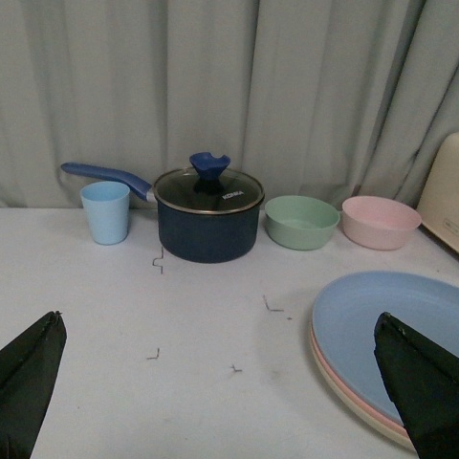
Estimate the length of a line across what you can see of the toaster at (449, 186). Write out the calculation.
Real span ≈ 17.6 cm
Endpoints: (449, 135), (449, 247)
Span in pixels = 247 − 135 = 112 px
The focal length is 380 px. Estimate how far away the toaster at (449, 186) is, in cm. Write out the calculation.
Distance from the camera = focal length × real span / span in pixels = 380 × 17.6 / 112 = 59.7 cm
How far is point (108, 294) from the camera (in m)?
0.51
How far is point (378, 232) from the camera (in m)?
0.59
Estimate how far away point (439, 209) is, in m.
0.61
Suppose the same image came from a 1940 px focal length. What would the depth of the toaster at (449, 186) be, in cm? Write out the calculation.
Distance from the camera = focal length × real span / span in pixels = 1940 × 17.6 / 112 = 304.9 cm
